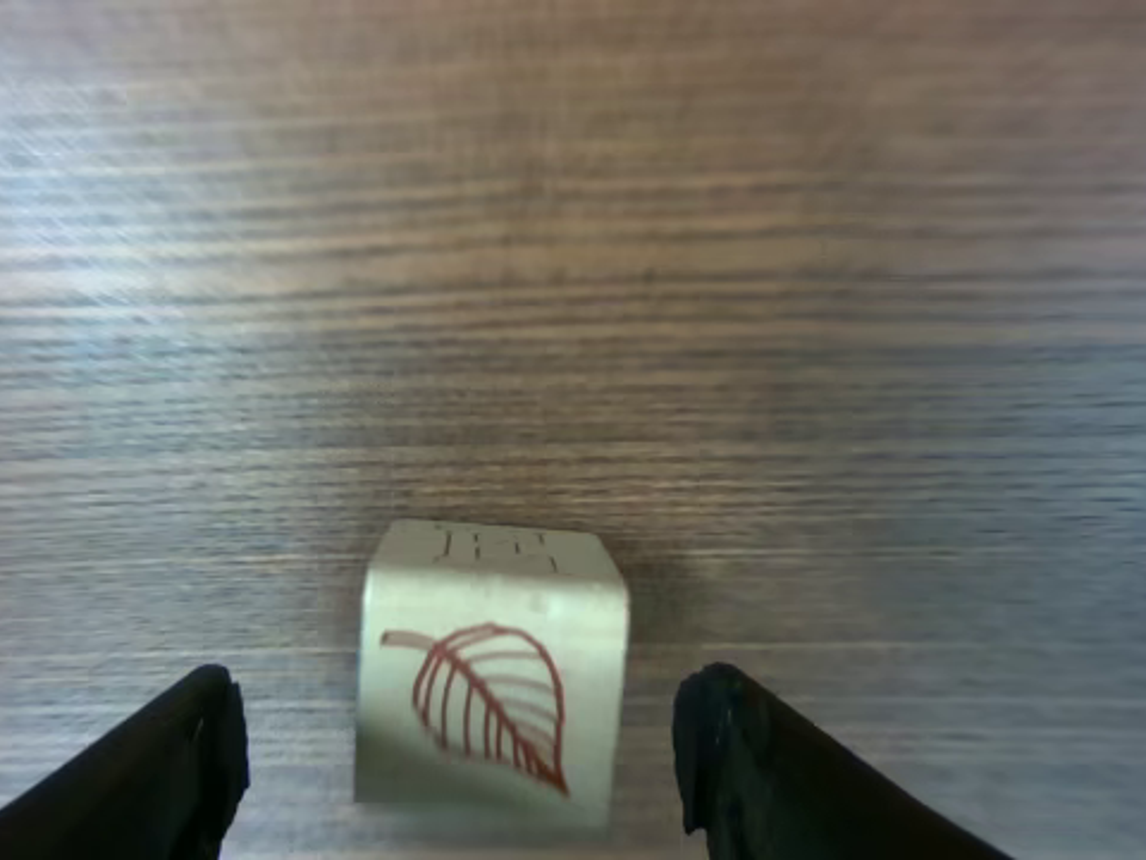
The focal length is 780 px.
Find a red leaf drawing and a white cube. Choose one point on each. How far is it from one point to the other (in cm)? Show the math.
Red leaf drawing: pixel (495, 715), depth ≈ 8.9 cm
White cube: pixel (495, 641), depth ≈ 8.8 cm
Gap across the image ≈ 0.9 cm
Depth gap = 8.9 − 8.8 = 0.1 cm
Distance = √(gap across the image² + depth gap²) = √(0.9² + 0.1²) = 0.9 cm
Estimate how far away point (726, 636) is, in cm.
11.8
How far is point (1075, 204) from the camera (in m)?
0.109
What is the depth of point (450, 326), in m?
0.115
